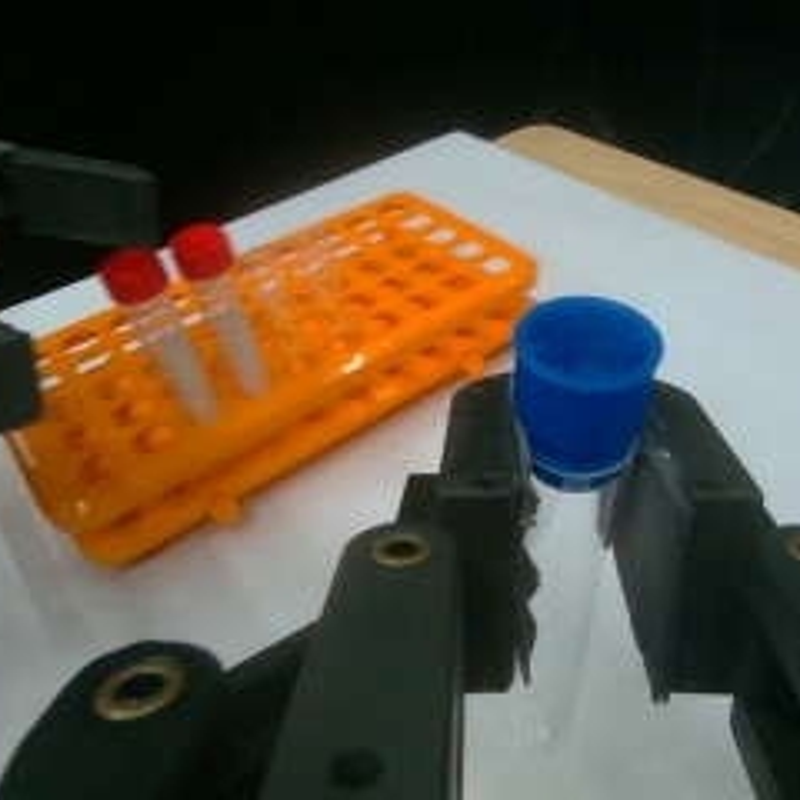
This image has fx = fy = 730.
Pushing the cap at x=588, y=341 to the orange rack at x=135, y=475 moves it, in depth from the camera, farther
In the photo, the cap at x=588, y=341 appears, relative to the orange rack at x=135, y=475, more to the right.
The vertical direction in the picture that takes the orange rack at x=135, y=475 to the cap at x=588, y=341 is up.
